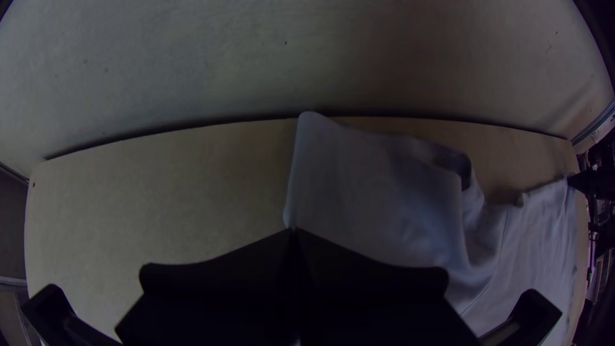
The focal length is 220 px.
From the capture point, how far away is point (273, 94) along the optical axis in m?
0.159

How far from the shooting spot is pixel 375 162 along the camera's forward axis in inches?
5.53

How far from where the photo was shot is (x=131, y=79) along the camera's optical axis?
116 millimetres

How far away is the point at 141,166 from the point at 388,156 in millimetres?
177

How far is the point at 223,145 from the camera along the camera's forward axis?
0.144 meters

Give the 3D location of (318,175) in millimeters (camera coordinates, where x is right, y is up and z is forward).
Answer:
(15, 0, 134)

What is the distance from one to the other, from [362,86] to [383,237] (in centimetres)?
11.1

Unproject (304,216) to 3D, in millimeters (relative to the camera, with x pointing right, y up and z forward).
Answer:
(6, -23, 126)

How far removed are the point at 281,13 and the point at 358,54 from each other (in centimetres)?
5.9

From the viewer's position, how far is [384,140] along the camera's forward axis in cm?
14.6

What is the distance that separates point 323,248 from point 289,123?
10.2 cm

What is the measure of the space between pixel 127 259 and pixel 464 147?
0.970 ft

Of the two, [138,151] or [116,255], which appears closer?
[116,255]

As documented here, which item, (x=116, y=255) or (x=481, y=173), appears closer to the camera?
(x=116, y=255)

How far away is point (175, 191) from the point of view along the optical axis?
0.132m

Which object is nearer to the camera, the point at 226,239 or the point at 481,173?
the point at 226,239

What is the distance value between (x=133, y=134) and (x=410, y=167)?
0.242m

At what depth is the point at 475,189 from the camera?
136mm

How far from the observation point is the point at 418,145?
14.6 centimetres

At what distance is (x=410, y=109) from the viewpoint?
0.594 ft

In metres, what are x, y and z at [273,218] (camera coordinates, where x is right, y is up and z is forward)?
(-0.012, -0.026, 0.129)
